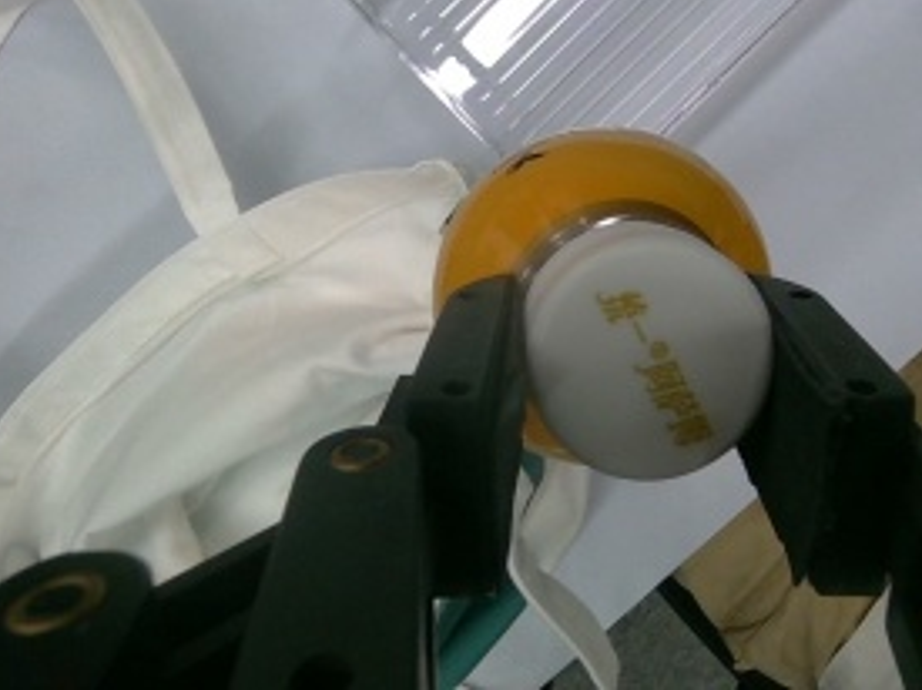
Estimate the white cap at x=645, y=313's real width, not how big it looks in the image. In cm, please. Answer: Probably around 3.0 cm.
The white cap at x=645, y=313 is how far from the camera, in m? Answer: The depth is 0.090 m.
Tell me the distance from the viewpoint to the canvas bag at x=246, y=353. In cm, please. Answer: Roughly 31.2 cm.
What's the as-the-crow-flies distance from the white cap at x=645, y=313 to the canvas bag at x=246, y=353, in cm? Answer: They're about 26.7 cm apart.
